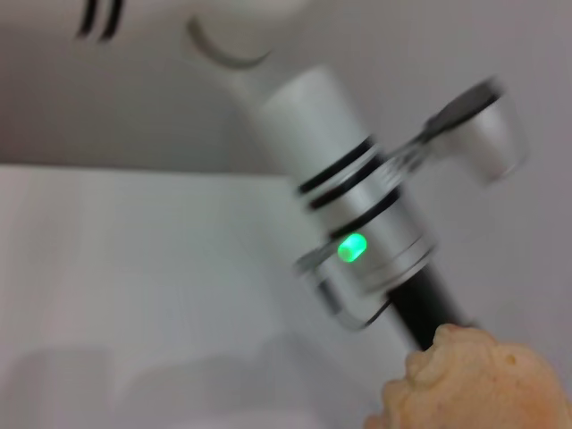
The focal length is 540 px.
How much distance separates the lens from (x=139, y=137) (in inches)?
39.32

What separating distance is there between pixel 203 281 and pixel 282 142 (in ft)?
1.04

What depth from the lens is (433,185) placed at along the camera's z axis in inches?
27.70

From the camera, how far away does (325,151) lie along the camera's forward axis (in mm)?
298

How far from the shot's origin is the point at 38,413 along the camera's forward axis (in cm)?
43.6

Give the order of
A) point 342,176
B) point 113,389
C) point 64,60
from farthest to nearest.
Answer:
1. point 64,60
2. point 113,389
3. point 342,176

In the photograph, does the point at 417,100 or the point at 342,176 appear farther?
the point at 417,100

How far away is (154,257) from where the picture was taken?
59.7cm

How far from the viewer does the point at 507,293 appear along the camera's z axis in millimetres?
588

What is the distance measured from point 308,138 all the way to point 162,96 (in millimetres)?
716

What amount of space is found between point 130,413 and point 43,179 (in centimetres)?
33.3

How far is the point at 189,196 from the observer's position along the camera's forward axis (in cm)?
69.4

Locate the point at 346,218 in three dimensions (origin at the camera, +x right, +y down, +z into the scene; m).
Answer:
(0.031, 0.002, 0.307)

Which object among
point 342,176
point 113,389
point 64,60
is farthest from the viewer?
point 64,60

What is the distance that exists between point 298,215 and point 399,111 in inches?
8.02

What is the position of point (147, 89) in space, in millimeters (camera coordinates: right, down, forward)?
(-249, -217, 940)

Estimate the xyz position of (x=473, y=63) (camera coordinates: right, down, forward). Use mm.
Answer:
(199, -168, 599)

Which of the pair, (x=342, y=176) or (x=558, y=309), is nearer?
(x=342, y=176)

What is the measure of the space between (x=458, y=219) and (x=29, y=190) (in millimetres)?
509

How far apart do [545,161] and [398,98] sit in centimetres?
26.1

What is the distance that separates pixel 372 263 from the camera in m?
0.32

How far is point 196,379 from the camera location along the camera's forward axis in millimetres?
493
